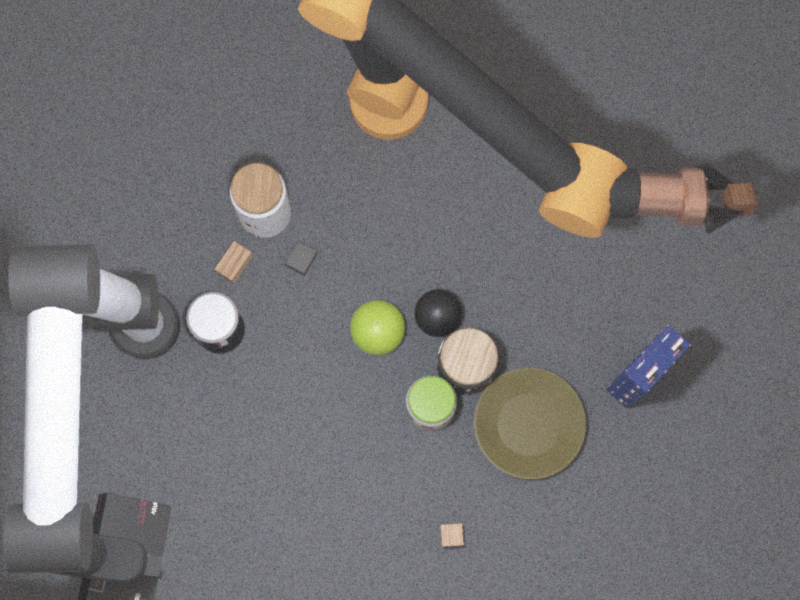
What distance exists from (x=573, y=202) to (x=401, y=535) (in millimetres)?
562

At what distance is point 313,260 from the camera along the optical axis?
2.263 meters

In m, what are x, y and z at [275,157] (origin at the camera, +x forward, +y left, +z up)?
(2.297, 0.192, 0.219)

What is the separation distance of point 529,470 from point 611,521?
143mm

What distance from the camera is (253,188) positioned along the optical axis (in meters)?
2.135

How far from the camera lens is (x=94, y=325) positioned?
203.0 cm

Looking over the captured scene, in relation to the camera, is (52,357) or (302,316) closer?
(52,357)

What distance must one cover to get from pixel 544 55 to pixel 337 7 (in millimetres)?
541

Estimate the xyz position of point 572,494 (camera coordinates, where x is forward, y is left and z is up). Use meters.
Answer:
(2.201, -0.254, -0.287)

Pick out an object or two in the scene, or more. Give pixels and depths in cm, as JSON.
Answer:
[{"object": "plate", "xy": [529, 423], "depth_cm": 221.6}, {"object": "cube", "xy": [451, 535], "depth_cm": 215.8}]

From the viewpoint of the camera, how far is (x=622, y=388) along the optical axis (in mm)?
2138

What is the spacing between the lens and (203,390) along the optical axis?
222.8cm

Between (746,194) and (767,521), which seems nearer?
(746,194)

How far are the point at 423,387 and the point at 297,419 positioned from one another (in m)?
0.212

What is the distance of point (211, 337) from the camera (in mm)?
2131

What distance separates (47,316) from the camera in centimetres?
160.6

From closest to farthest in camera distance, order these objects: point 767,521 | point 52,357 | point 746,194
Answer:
point 52,357, point 746,194, point 767,521

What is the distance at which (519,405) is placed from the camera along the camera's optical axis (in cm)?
222.1
